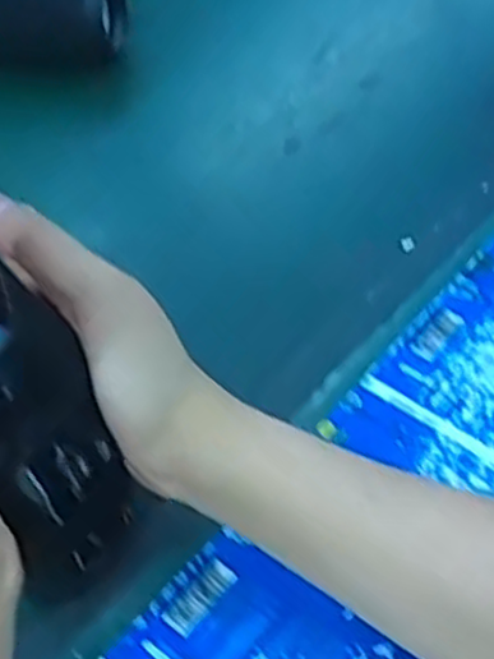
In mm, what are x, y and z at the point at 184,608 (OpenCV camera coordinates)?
(-26, 116, 372)

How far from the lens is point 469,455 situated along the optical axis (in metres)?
0.41

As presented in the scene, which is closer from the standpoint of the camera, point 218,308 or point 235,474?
point 235,474

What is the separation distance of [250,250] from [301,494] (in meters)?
0.26

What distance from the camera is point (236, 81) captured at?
635mm

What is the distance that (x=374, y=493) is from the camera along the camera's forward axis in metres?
0.31

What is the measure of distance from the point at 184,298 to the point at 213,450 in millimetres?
258

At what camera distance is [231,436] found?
0.31m

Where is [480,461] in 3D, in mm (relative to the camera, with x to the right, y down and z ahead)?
(108, 61, 403)

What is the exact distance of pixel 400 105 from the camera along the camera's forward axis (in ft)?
1.93

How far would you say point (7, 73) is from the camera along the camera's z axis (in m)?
0.62

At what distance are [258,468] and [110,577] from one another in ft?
0.40

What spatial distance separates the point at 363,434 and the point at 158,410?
0.14 metres

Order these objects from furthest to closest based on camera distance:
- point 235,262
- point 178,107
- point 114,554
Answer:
point 178,107 → point 235,262 → point 114,554

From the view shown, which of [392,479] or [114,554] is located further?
[114,554]

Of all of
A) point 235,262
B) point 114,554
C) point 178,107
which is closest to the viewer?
point 114,554

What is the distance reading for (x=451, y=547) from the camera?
0.972 ft

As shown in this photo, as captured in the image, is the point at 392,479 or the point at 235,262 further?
the point at 235,262

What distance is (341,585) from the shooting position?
317mm

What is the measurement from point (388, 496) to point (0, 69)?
444mm

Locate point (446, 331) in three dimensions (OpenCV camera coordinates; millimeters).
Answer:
(102, 1, 450)

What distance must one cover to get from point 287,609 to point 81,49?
403mm

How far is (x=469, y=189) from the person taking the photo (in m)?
0.53
